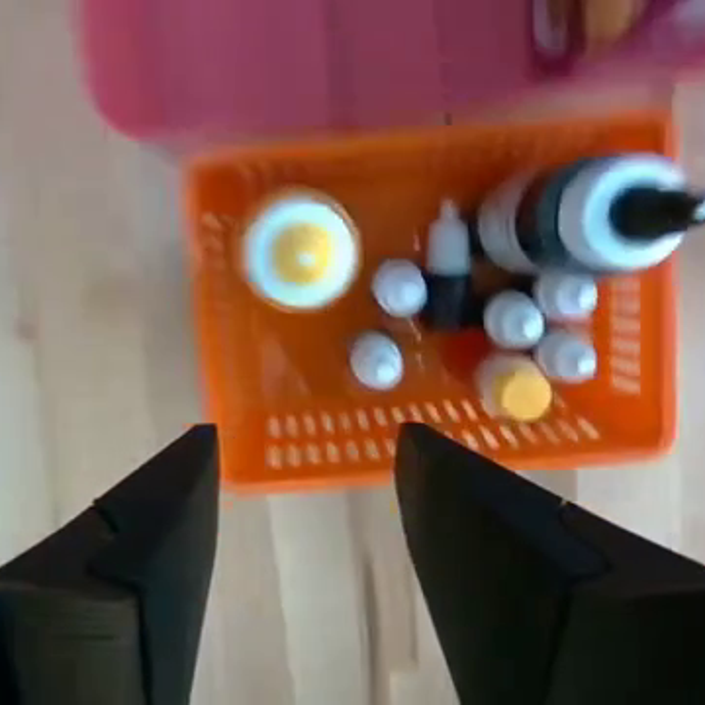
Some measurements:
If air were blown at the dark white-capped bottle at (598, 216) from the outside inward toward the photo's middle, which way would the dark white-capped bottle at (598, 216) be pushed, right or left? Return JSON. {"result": "left"}
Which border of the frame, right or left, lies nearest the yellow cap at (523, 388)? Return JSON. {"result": "right"}
